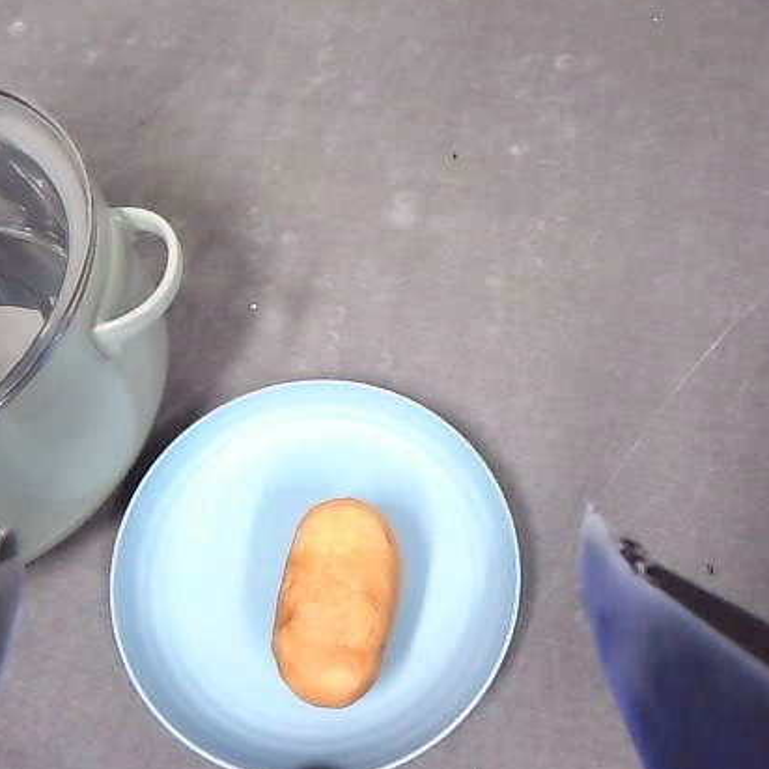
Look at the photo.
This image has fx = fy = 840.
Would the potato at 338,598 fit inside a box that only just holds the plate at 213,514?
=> yes
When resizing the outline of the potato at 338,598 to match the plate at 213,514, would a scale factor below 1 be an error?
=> yes
